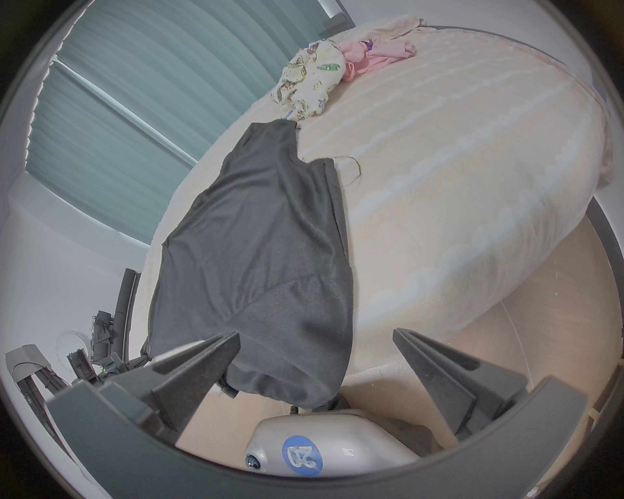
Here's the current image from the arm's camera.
Q1. Is the distance from the camera to pixel (211, 203) greater than the distance to pixel (276, 194)? Answer yes or no.
A1. yes

Q2. Is the distance from the camera to pixel (189, 277) greater than the distance to pixel (368, 286)? Answer yes or no.
A2. yes

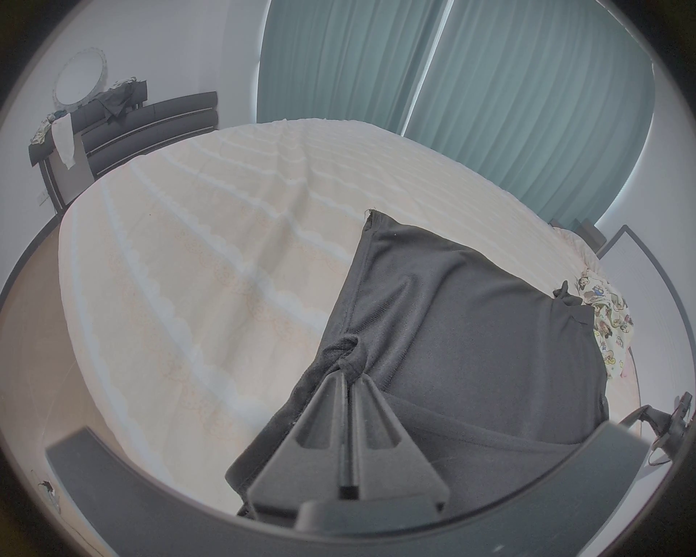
Q3. Is the distance from the camera to pixel (351, 118) greater than the distance to pixel (326, 224)? Answer yes or no.
A3. yes

Q4. Is the distance from the camera to pixel (370, 370) greater than the distance to pixel (429, 205)? Answer yes or no.
A4. no

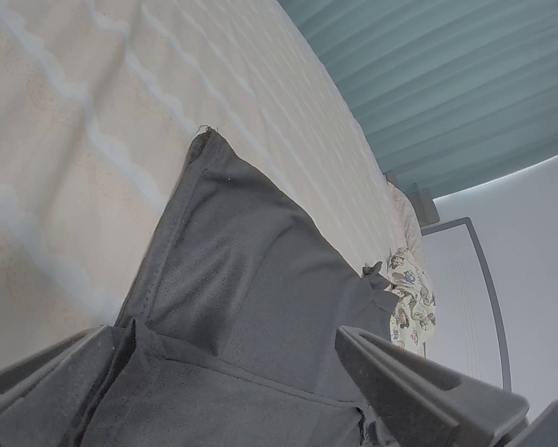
Q5. Is the distance from the camera to pixel (197, 433) greater than the distance to pixel (266, 83)? Answer yes or no.
A5. no

Q6. Is the distance from the camera to pixel (109, 14) greater than the distance to pixel (237, 115)? Answer yes or no.
A6. no

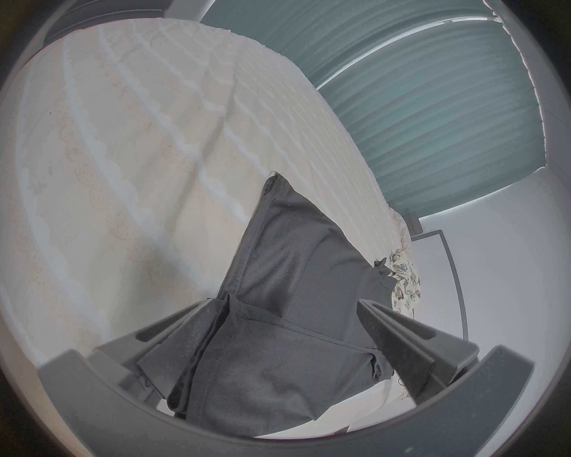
Q7. Is the distance from the camera to pixel (406, 164) greater than the distance to pixel (257, 167)? Answer yes or no.
A7. yes

Q8. Is the distance from the camera to pixel (420, 259) greater than the distance to pixel (282, 106)? Answer yes or no.
A8. yes

